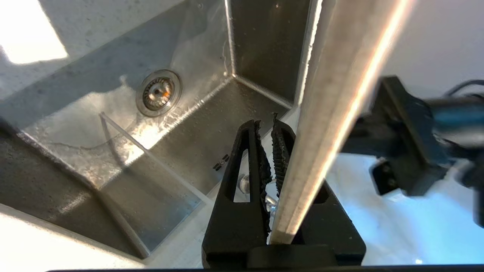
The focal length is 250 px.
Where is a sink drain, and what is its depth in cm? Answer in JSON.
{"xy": [160, 88], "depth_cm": 54.1}
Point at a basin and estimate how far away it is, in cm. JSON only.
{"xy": [225, 46], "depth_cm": 63.2}
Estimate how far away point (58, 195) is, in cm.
46.3
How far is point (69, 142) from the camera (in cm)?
43.9
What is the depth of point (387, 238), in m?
0.554
